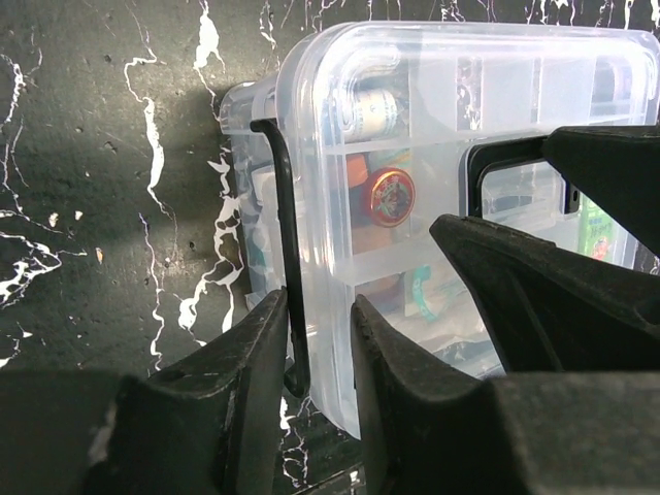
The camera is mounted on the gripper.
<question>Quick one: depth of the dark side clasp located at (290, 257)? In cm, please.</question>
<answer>14.0 centimetres</answer>
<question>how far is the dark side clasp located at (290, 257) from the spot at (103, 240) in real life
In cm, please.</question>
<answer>14.0 centimetres</answer>
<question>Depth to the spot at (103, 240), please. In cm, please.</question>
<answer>22.5 centimetres</answer>
